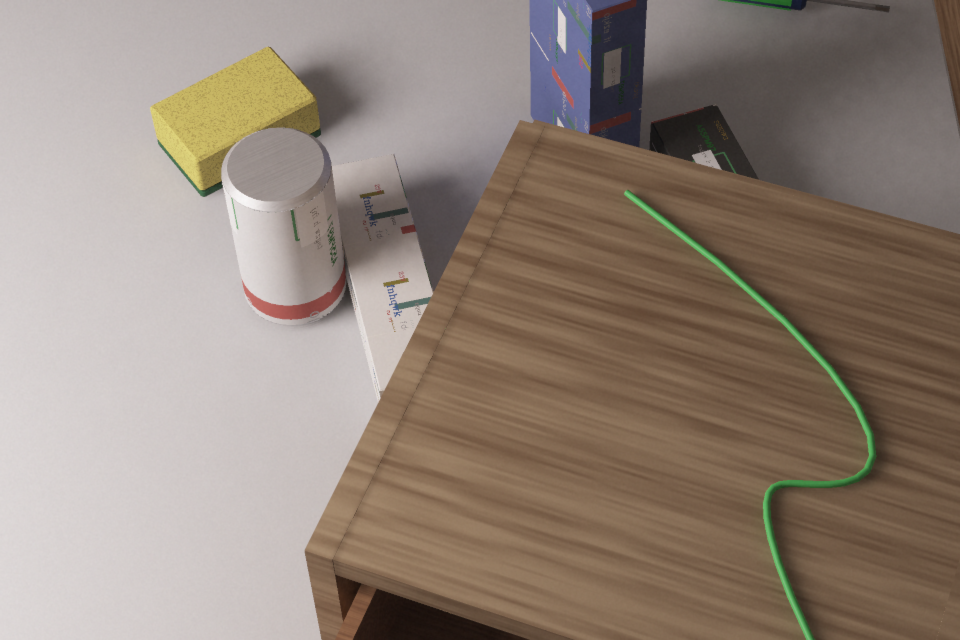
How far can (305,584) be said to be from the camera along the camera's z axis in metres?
1.185

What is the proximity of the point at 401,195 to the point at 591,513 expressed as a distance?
386 mm

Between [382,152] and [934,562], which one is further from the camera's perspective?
[382,152]

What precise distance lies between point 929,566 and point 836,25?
58.2 centimetres

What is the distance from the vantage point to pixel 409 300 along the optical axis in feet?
4.133

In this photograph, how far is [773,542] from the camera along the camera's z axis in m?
0.964

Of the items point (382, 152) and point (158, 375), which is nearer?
point (158, 375)

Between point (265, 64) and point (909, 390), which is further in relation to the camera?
point (265, 64)

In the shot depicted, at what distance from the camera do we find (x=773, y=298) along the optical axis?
41.51 inches

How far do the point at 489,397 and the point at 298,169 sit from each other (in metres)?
0.256

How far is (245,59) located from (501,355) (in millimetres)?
432

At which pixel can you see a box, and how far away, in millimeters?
(381, 260), 1279 millimeters

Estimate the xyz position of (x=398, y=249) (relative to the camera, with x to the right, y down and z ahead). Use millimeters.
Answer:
(-51, -44, 1284)

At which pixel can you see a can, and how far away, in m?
(285, 225), 1.211 m

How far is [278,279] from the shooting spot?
4.111 ft

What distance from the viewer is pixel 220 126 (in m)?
1.348

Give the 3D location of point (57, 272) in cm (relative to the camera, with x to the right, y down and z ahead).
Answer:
(-27.5, -3.1, 132.7)

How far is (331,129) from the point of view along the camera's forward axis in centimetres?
139.5

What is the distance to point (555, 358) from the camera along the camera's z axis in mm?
1036
